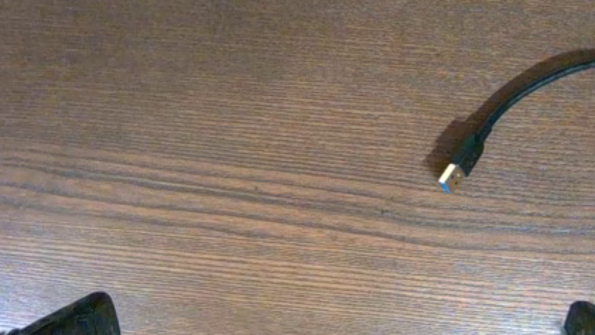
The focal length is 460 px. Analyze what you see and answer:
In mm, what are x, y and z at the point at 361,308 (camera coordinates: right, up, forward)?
(35, -75, 245)

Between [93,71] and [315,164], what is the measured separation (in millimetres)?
141

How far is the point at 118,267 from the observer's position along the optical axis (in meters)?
0.27

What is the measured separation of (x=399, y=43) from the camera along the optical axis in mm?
251

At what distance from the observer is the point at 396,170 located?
0.811ft

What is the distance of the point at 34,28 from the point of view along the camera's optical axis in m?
0.28

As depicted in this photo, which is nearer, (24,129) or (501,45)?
(501,45)

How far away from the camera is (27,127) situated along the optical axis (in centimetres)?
28.0

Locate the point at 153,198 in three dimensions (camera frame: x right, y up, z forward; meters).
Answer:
(-0.080, -0.017, 0.266)

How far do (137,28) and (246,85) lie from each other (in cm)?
7.4

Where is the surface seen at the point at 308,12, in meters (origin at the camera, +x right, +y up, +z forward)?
(0.007, 0.089, 0.260)

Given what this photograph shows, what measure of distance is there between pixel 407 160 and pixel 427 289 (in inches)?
2.74

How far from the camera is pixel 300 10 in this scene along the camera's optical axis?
0.26 m

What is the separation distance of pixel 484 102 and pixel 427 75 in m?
0.03

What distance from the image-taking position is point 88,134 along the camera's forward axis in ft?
0.90

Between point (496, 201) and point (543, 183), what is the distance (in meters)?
0.03

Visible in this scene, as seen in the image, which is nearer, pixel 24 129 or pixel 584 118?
pixel 584 118

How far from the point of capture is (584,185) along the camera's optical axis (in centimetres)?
23.2

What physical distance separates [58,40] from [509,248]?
0.28 metres

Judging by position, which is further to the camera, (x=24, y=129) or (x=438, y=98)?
(x=24, y=129)

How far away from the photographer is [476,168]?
241 mm
